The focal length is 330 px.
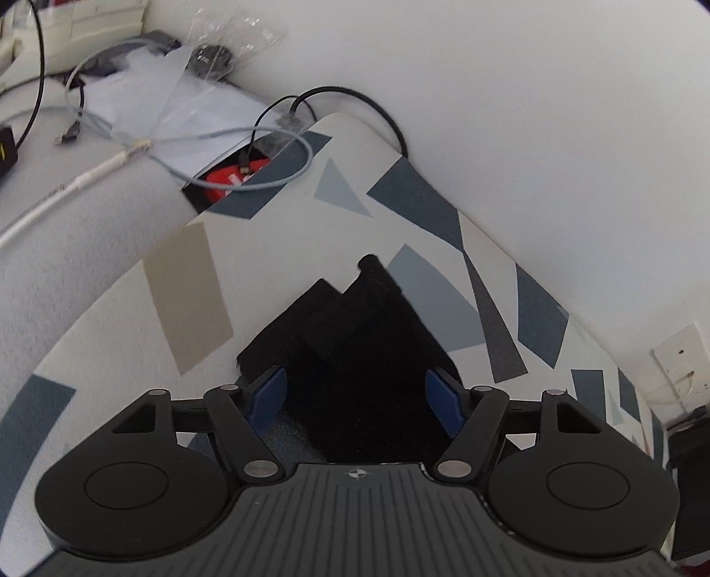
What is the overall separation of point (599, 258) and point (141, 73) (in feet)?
1.817

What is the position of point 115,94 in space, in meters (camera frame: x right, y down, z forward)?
(-0.232, -0.192, 0.209)

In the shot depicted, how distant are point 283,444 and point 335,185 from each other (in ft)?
0.693

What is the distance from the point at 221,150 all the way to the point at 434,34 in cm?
22.2

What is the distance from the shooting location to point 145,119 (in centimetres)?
21.1

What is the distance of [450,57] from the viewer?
242 millimetres

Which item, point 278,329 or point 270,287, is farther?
point 270,287

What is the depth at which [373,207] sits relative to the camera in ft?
0.942

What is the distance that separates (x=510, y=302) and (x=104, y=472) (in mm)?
335

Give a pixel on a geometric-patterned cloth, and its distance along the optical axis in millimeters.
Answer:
(186, 284), 175 millimeters

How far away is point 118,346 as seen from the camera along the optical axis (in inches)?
5.29

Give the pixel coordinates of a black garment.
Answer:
(355, 346)

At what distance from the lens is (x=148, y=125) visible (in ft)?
0.694

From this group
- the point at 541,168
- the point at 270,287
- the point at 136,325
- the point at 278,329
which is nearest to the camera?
the point at 136,325

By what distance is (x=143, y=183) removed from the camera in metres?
0.176

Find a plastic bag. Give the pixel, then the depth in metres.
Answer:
(213,58), 0.269 metres

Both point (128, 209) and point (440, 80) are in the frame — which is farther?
point (440, 80)

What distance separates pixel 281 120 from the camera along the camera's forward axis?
29.3 cm

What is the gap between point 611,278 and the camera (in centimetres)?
32.1

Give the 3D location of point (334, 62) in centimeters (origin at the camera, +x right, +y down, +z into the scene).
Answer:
(-2.3, -23.8, 28.0)
